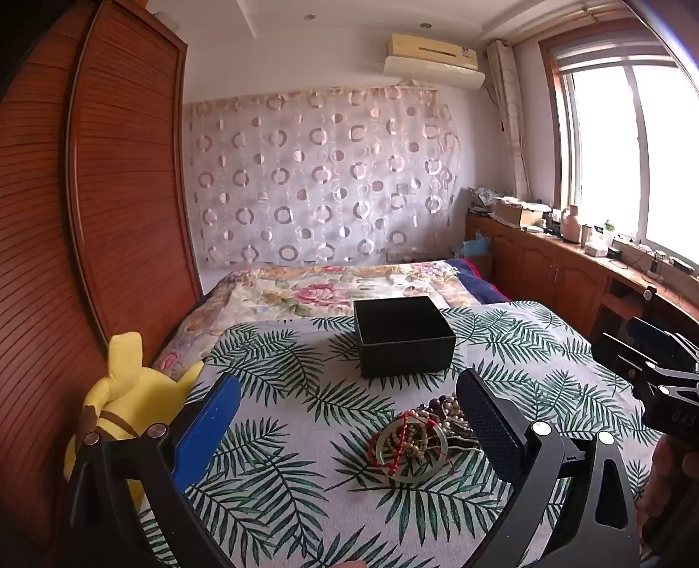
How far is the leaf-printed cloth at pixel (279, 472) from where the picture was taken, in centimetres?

22.2cm

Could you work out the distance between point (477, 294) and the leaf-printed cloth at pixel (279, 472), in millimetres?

1227mm

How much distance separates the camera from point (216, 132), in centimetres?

169.5cm

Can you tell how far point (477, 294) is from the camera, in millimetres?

1214mm

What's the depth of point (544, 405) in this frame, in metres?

0.263m

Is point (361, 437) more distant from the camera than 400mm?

no

